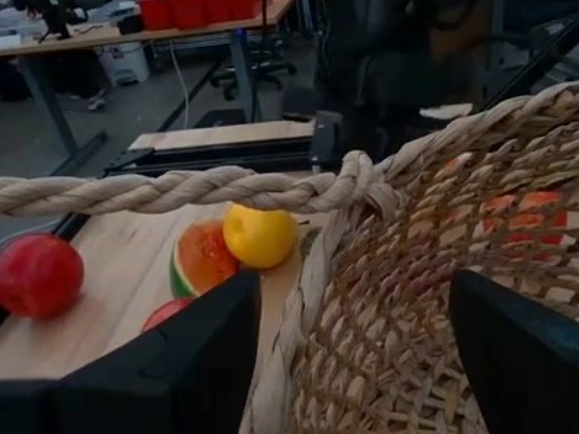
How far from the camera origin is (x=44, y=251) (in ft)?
1.57

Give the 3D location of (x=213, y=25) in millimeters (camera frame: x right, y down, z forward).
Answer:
(-336, -857, 2122)

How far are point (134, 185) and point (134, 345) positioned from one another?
2.51 inches

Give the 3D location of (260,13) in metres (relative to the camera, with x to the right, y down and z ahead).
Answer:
(-0.131, -0.932, 2.160)

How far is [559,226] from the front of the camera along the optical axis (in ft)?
0.97

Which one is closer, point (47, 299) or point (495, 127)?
point (495, 127)

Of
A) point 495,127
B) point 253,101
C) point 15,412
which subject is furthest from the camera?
point 253,101

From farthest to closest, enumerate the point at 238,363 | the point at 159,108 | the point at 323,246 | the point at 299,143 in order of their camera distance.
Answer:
the point at 159,108 > the point at 299,143 > the point at 323,246 > the point at 238,363

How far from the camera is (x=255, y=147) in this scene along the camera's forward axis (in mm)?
738

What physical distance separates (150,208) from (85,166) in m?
3.20

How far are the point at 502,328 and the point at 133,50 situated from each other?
4833 mm

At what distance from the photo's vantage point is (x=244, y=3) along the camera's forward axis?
2.11m

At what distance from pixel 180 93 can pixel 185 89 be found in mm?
64

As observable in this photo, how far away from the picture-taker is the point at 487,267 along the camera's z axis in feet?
1.10

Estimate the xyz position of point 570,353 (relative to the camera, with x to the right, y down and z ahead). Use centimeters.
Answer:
(4.0, 2.0, 6.5)

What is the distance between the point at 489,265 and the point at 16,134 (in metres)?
4.09

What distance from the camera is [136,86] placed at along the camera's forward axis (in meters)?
4.35

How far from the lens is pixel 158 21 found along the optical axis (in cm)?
217.6

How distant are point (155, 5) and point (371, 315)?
2177 mm

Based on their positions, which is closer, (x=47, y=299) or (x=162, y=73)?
(x=47, y=299)

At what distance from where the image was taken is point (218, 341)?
7.4cm

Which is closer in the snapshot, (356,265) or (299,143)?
(356,265)

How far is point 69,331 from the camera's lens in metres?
0.48
